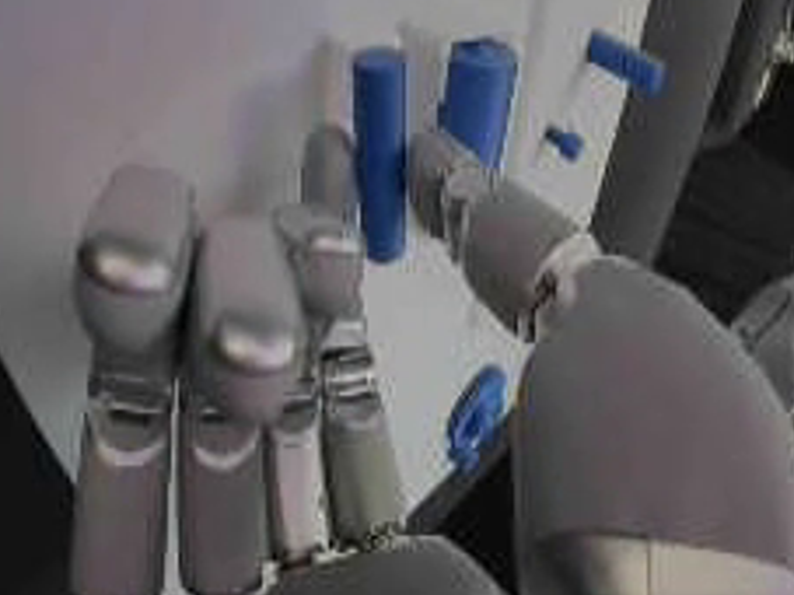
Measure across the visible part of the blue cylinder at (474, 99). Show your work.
True size ≈ 2.2 cm
Opposite edges: (446, 94), (507, 106)
Size in pixels = sqrt((507 - 446)^2 + (106 - 94)^2) = 62 px
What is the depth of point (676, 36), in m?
0.383
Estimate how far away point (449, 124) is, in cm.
15.8
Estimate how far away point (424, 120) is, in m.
0.181
